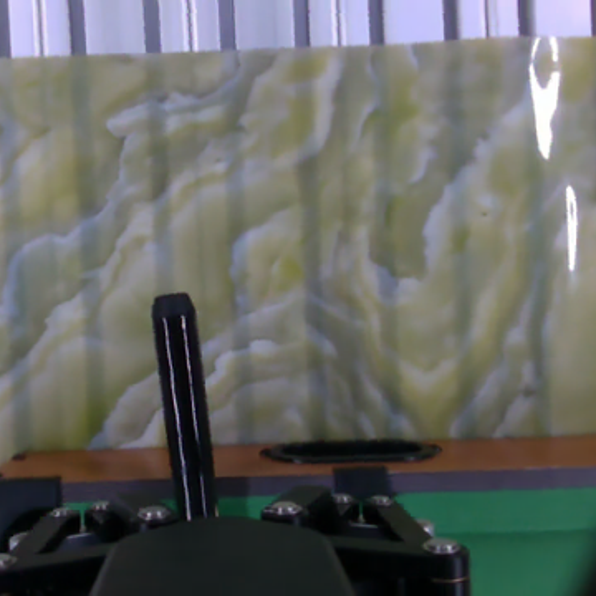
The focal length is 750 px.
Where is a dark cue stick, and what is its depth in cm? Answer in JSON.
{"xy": [187, 421], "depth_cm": 31.6}
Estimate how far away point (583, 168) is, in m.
0.41
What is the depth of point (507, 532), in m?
0.35
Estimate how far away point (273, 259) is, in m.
0.41
